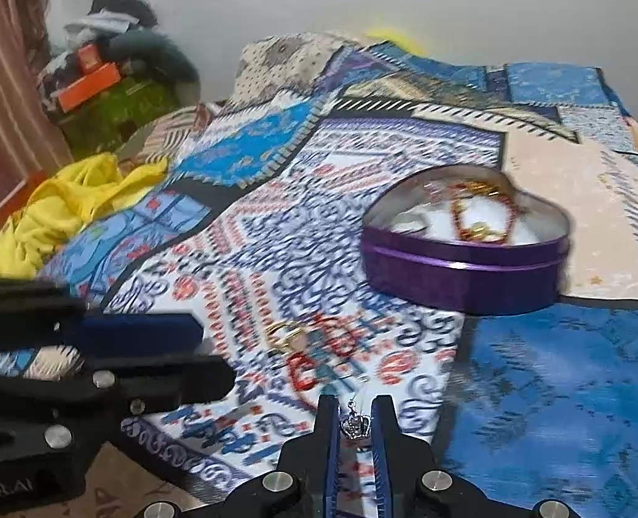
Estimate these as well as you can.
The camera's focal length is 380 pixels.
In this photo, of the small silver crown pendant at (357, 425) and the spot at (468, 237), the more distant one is the spot at (468, 237).
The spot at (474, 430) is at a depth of 11.2 centimeters.
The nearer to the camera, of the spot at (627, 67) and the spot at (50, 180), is the spot at (50, 180).
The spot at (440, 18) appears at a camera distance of 115.6 centimeters.
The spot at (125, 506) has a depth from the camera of 10.1 centimeters.
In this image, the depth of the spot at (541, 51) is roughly 107.6 centimeters.
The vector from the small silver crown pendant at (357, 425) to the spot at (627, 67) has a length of 161.2 centimeters.
